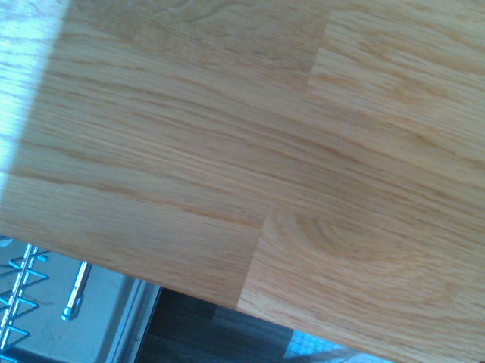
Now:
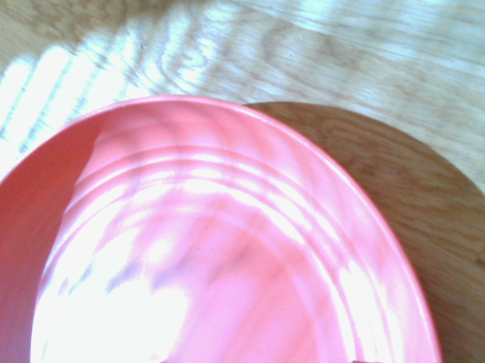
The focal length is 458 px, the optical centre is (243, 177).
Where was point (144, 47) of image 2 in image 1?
out of view
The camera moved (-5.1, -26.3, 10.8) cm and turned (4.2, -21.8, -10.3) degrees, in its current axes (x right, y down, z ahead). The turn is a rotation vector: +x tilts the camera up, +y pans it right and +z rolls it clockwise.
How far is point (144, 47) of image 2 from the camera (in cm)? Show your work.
In image 1: out of view, so can't triangulate
Estimated depth ≈ 21.7 cm
